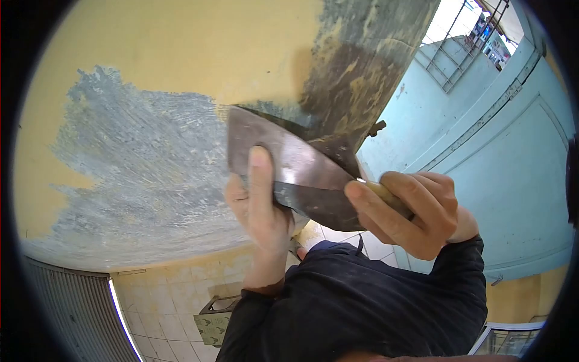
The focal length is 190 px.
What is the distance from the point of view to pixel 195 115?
0.417ft

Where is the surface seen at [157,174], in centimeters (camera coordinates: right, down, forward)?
(-15.9, -0.8, 16.8)

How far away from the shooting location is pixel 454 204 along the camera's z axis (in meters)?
0.11

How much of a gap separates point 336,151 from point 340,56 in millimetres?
79

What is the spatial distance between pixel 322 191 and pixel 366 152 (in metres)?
1.85

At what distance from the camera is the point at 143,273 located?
1.20m

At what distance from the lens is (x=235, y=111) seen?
13.6 centimetres

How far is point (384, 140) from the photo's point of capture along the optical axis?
1.49 metres

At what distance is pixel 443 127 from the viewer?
0.88 m

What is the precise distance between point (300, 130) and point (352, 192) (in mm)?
97

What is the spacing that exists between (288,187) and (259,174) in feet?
0.11

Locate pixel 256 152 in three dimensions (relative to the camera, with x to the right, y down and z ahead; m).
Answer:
(-0.034, -0.024, 0.153)

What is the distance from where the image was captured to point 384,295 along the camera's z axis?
22.4cm

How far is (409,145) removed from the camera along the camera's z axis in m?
1.23

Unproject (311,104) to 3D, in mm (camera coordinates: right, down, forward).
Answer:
(13, -73, 165)

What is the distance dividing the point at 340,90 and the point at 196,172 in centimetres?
18.4

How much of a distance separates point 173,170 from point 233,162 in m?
0.08

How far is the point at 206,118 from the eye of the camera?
0.443 feet
